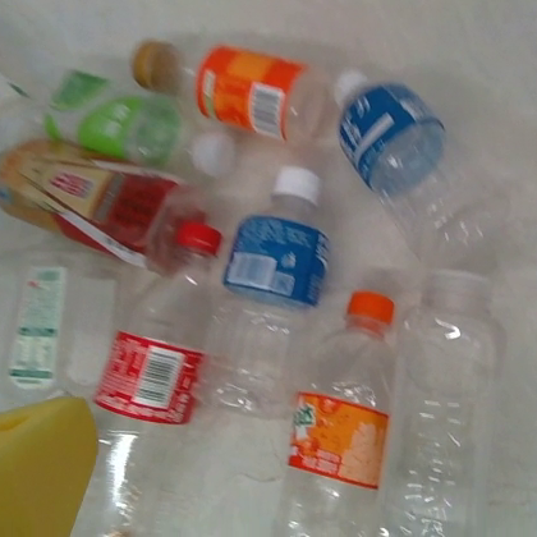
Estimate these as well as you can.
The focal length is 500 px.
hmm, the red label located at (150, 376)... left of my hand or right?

left

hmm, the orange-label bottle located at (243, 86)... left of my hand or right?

left

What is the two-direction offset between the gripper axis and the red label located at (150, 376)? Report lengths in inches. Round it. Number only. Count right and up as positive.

-4, -5

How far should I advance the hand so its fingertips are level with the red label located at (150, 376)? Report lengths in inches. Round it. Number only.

6

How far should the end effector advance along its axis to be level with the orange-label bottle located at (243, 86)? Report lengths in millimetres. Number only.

287

